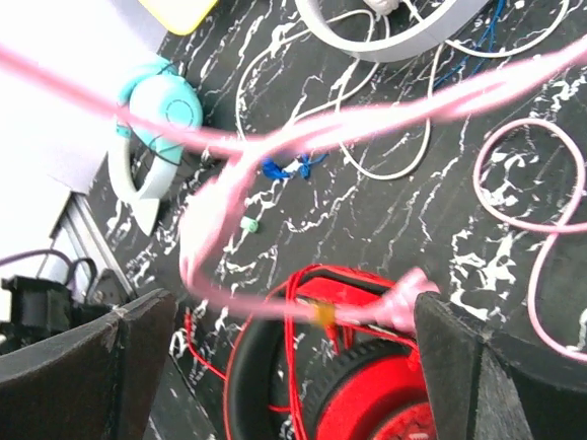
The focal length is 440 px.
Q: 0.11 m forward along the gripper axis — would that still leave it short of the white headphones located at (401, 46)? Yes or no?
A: yes
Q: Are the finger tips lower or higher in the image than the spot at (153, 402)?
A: higher
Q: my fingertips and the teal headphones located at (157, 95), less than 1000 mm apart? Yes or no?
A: yes
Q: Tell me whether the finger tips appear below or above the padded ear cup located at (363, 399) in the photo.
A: above
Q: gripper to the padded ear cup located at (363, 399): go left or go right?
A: right
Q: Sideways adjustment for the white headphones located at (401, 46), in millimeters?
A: right by 78 mm
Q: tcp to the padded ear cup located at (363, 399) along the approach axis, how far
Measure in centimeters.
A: 0.9 cm
